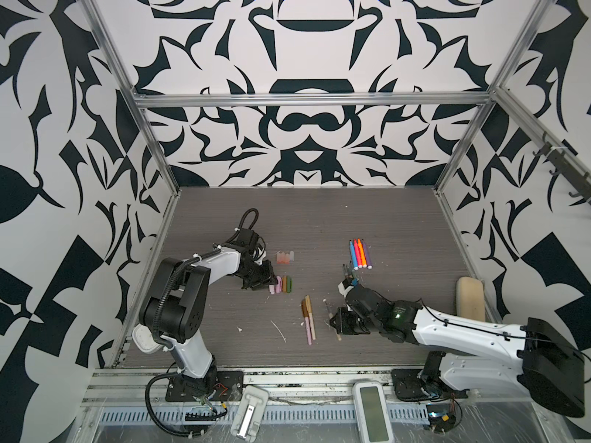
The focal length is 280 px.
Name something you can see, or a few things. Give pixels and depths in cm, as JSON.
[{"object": "white grey remote device", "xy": [249, 417], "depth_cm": 68.9}, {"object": "white handheld display device", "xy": [373, 416], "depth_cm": 67.0}, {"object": "small green led circuit board", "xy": [440, 415], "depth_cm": 71.9}]
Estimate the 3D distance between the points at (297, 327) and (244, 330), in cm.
16.2
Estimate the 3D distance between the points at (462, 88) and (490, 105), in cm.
11.8
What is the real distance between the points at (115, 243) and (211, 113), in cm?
54.1
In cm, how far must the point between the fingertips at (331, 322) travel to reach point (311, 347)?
9.6
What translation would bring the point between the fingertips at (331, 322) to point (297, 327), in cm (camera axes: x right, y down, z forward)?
-9.9, 3.1, 4.4
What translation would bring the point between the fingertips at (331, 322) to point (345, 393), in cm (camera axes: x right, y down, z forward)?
2.6, 16.3, -6.9
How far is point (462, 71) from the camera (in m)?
0.90
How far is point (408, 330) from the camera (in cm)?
56.4
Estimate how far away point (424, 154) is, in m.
1.15
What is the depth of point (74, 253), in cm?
70.0
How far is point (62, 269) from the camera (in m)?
0.68
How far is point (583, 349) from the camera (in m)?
0.65
